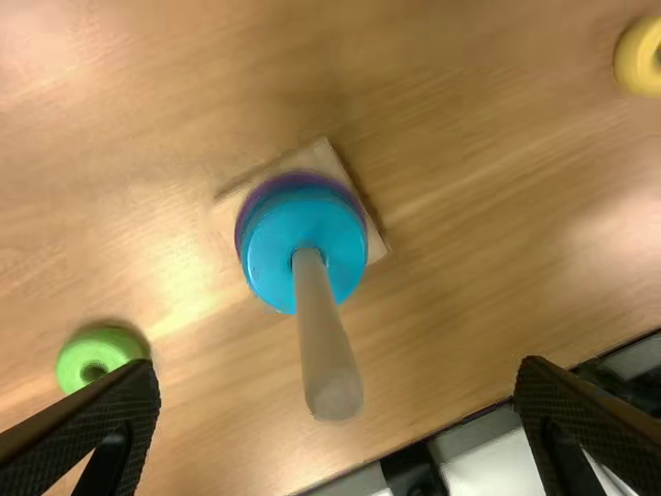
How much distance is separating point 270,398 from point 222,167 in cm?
17.3

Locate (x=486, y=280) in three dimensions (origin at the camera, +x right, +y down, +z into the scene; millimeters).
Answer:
(115, 26, 303)

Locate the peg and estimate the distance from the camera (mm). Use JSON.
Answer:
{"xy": [321, 321], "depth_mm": 119}

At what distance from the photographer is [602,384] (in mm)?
346

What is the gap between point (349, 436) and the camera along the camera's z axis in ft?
1.065

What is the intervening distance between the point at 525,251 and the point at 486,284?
3.7 centimetres

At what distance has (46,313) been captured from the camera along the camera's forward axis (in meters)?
0.265

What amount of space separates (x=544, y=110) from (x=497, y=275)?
0.395 feet

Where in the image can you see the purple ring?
(294, 181)

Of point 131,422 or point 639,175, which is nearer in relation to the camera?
point 131,422

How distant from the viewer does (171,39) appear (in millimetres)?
231

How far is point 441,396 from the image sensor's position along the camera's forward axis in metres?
0.326

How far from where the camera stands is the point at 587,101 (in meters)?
0.276

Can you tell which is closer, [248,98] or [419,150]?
[248,98]

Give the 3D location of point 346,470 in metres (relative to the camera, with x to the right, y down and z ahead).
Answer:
(0.010, 0.188, 0.336)

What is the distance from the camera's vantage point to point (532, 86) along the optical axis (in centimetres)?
26.8

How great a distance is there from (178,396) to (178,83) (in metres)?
0.215

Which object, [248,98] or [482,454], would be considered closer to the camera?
[248,98]

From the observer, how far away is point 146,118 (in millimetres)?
241
